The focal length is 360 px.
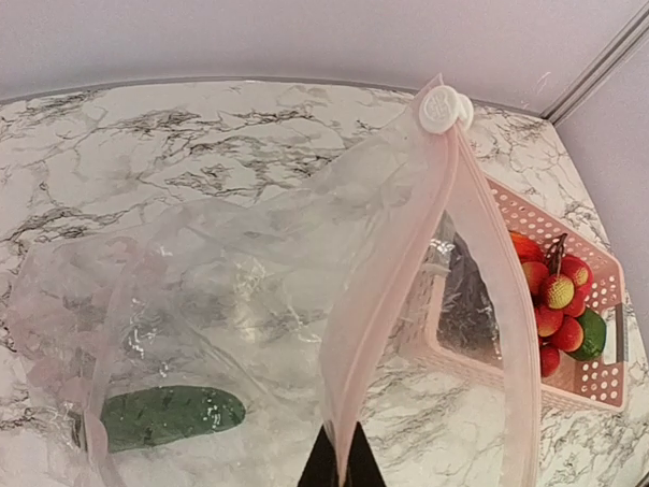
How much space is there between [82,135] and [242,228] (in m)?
0.235

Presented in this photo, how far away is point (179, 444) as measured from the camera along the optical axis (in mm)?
259

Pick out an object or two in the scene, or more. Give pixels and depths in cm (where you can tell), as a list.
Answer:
- white slider (445, 109)
- green cucumber (172, 415): 26.1 cm

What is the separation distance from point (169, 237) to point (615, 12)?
2.512ft

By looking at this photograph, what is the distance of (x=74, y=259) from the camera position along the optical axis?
0.298 metres

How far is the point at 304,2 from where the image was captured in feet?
1.249

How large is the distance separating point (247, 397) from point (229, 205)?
0.189 metres

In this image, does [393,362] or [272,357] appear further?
[393,362]

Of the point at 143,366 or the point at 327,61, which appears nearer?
the point at 143,366

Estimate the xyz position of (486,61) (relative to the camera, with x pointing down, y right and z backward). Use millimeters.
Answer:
(-303, 265, -510)

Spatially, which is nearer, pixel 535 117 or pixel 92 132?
pixel 92 132

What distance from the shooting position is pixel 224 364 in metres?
0.300

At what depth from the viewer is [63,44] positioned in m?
0.333

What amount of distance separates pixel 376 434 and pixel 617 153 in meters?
0.658

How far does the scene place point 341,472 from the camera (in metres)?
0.069

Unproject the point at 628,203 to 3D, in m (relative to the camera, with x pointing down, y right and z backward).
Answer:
(-0.076, 0.563, -0.508)

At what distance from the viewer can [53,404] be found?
0.783ft

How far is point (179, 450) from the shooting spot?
0.256m
